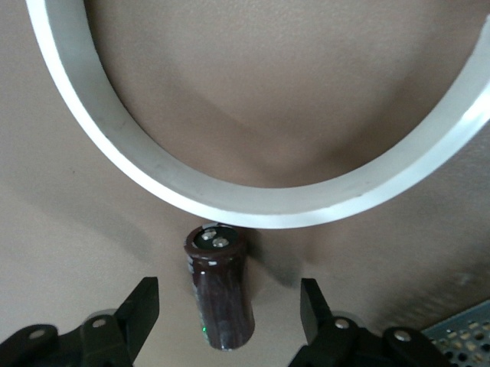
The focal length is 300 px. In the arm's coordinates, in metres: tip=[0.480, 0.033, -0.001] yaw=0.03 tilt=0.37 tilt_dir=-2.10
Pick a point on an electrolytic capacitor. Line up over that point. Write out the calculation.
Electrolytic capacitor: at (220, 284)
Spot straight below the gripper: (228, 298)
Gap right in the image ≈ 0.001 m
Gap up in the image ≈ 0.024 m
Image right, in the arm's axes = (cos(yaw), sin(yaw)) = (cos(0.03), sin(0.03)) = (1.000, 0.030)
Image up, in the arm's axes = (-sin(yaw), cos(yaw)) = (-0.030, 1.000)
Move = gap right × image right + gap up × image up = 0.001 × (1.000, 0.030) + 0.024 × (-0.030, 1.000) = (0.000, 0.024) m
Goal = tip + move = (0.480, 0.033) + (0.000, 0.024) = (0.480, 0.057) m
Distance to move = √(0.000² + 0.024²) = 0.024 m
Already lined up (within 0.02 m)? 0.024 ≥ 0.02, so no
